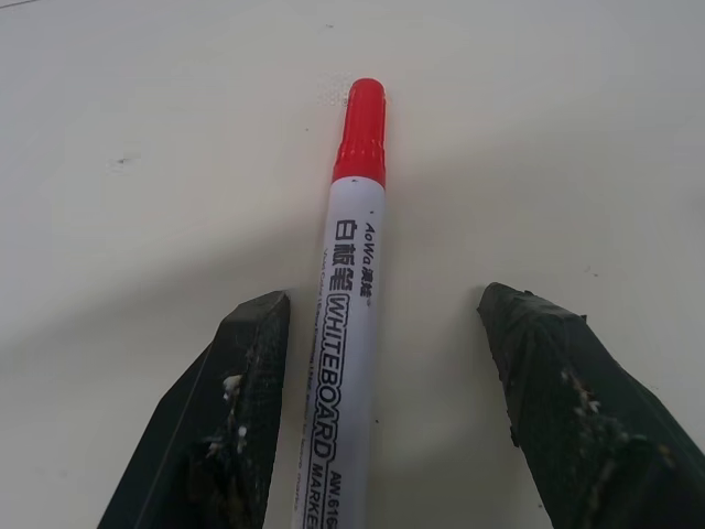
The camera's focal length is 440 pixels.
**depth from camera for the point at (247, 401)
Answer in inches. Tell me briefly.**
2.7 inches from the camera.

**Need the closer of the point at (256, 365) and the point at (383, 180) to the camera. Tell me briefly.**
The nearer one is the point at (256, 365).

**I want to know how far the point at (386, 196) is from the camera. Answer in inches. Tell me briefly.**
Close to 4.4 inches.

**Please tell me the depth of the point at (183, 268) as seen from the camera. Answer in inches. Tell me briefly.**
Depth: 4.5 inches.

